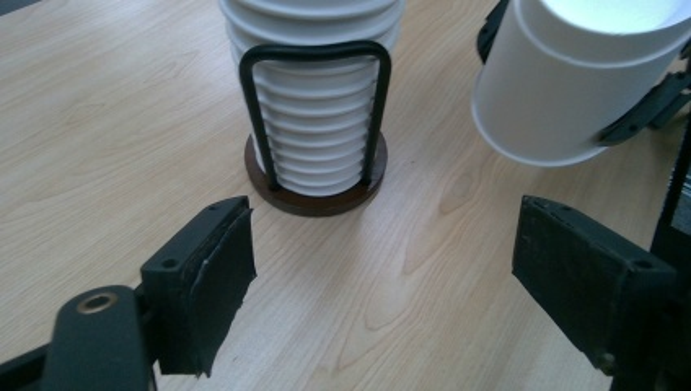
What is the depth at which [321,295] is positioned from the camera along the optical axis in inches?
8.68

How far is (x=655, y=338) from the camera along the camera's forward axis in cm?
6.5

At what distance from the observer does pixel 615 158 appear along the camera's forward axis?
0.294m

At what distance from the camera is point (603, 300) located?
0.068m

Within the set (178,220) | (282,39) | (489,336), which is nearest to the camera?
(282,39)

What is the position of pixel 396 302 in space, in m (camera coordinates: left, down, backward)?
(-0.032, 0.066, -0.220)

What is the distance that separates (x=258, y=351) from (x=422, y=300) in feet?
0.337

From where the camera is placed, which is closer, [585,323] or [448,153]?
[585,323]

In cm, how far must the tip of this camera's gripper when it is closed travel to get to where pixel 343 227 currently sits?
13.5

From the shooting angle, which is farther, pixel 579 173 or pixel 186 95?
pixel 186 95

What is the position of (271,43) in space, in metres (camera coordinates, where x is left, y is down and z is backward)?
(0.032, -0.066, -0.152)

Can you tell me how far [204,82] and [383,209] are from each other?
0.666ft

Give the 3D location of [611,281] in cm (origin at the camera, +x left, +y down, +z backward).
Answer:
(-5.0, 1.6, -6.6)

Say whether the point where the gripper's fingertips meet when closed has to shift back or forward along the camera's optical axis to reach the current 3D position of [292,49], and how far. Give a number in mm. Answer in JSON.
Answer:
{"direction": "forward", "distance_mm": 34}

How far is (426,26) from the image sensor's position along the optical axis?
0.388 meters

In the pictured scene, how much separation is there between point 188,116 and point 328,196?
14.6 cm

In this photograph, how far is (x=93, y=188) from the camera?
0.253 meters

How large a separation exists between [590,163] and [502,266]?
0.439 feet

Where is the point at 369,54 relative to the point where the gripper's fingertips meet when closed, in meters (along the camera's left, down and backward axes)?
(-0.001, -0.070, -0.042)

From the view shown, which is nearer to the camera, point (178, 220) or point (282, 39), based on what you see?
point (282, 39)

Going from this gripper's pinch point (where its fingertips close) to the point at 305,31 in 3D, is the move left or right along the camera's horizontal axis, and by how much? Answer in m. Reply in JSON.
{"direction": "left", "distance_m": 0.026}

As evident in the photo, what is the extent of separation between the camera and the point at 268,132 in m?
0.204

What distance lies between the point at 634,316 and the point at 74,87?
0.398m

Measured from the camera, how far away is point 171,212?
0.809ft

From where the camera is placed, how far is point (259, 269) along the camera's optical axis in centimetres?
22.8

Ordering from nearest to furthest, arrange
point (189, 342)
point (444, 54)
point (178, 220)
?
point (189, 342)
point (178, 220)
point (444, 54)

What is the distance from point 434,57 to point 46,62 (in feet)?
1.207
